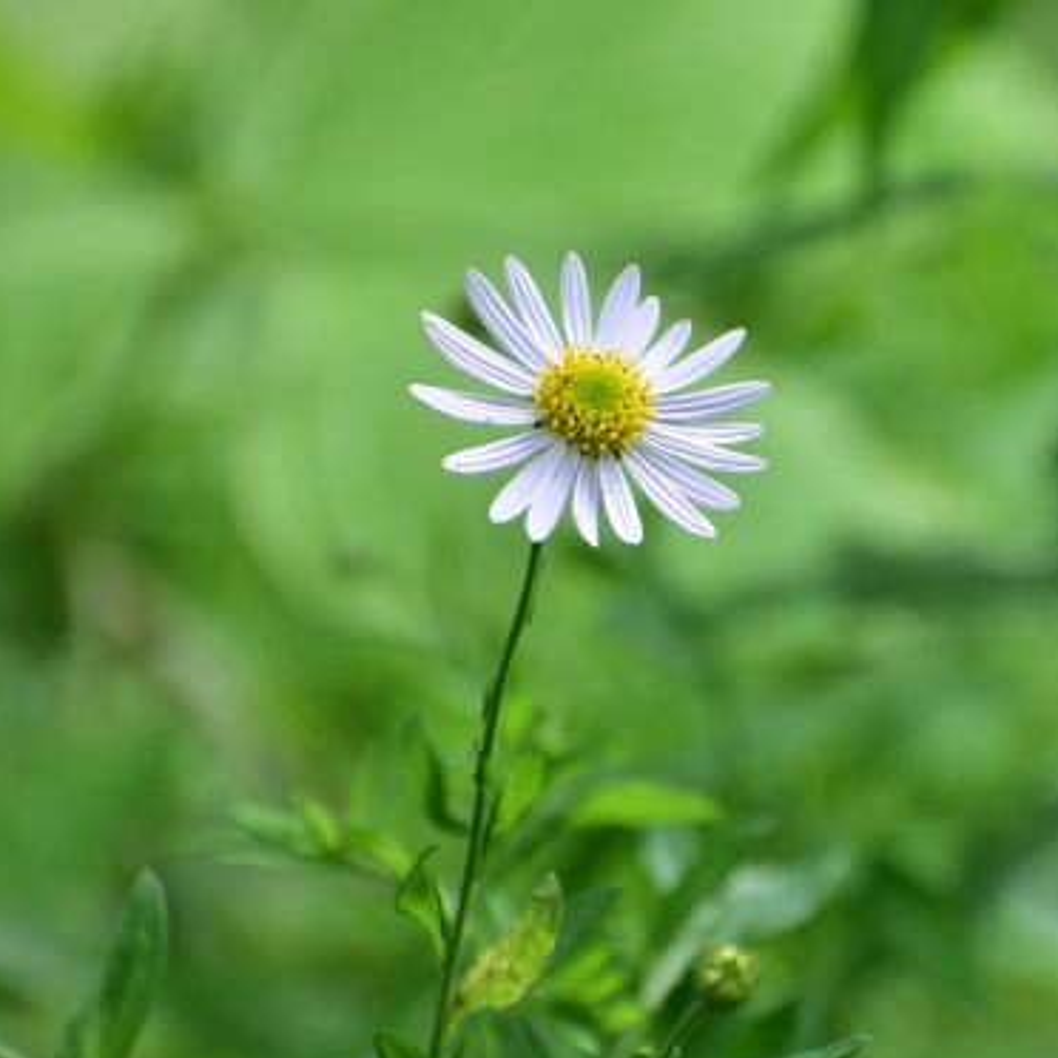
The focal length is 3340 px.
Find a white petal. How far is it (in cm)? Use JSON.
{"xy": [473, 408], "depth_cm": 27.1}
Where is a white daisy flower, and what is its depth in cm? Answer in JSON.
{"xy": [592, 405], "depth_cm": 27.3}
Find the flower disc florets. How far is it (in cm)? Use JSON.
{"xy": [595, 402], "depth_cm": 27.2}
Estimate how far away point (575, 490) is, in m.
0.268
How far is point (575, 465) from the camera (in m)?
0.271
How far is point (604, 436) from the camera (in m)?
0.272
